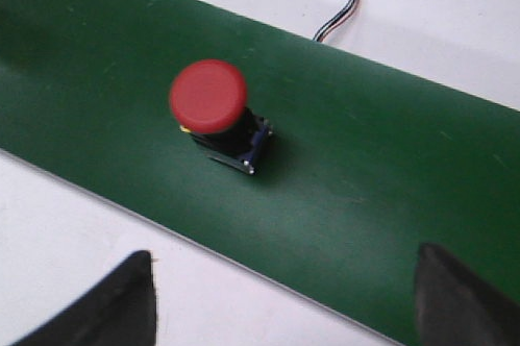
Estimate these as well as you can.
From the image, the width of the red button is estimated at 1.4 in.
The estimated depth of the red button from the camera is 9.2 in.
